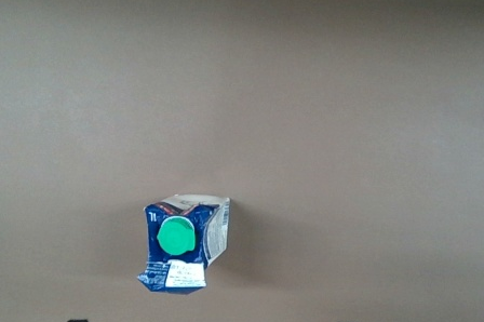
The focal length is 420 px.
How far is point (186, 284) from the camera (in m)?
0.367
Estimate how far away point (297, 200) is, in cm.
56.1
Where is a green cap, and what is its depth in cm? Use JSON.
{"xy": [175, 233], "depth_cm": 36.9}
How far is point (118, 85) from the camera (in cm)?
56.7
